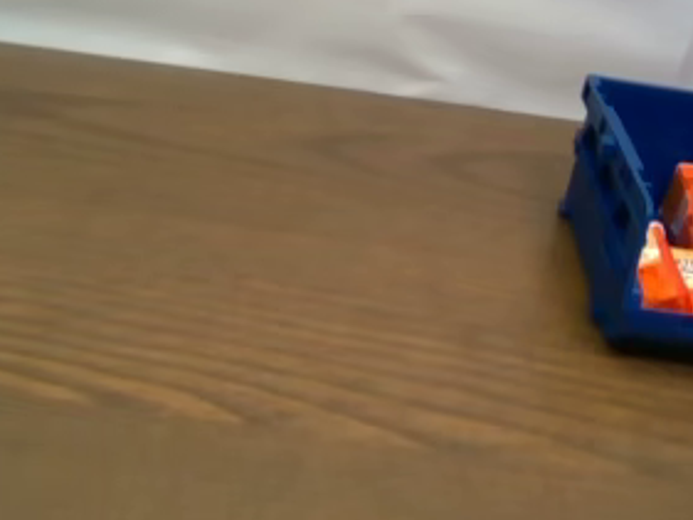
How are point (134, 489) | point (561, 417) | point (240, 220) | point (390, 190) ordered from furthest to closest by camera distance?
point (390, 190) → point (240, 220) → point (561, 417) → point (134, 489)

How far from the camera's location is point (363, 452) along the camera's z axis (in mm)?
320

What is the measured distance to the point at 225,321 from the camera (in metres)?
0.375

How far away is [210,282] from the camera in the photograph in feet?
1.302

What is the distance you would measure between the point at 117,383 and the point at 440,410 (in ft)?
0.449

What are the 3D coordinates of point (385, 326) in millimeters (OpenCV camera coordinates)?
(19, 32, 384)

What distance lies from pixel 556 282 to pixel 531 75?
220 mm

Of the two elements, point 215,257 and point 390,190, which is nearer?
point 215,257

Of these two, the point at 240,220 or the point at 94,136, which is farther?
the point at 94,136

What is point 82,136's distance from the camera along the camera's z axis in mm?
505

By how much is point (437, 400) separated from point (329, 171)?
0.659 feet

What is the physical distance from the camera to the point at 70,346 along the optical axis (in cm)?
34.9

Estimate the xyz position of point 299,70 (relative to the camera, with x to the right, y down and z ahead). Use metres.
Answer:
(-0.036, -0.144, 0.603)

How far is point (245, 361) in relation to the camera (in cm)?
35.4

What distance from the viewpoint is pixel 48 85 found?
22.09 inches

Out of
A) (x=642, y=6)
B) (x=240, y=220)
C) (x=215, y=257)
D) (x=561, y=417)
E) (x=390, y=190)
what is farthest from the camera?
(x=642, y=6)

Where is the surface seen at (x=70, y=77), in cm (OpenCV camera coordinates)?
(-20.0, -13.2, 57.2)

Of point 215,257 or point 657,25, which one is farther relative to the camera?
point 657,25

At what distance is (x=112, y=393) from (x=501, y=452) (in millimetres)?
162

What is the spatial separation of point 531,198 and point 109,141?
0.880ft

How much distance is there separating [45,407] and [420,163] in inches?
11.47

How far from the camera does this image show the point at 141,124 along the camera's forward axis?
1.729ft

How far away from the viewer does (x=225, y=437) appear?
1.043 feet
